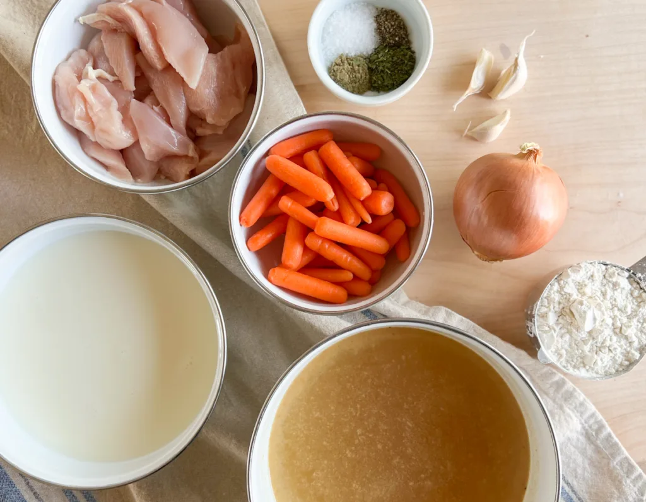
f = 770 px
In this image, the depth of the baby carrot at (307, 285) is roughly 0.54 metres.
The estimated distance from the garlic clove at (512, 76) to the white ceramic bowl at (387, 162) is 0.11 metres.
The distance separating the bowl of baby carrot at (330, 213) and the baby carrot at (307, 285) is roughly 0.06 metres.
The distance of the yellow onion at (508, 204) from point (623, 340) is about 0.12 metres.
The straight-line distance between point (74, 100) and point (180, 62) is 0.08 metres.
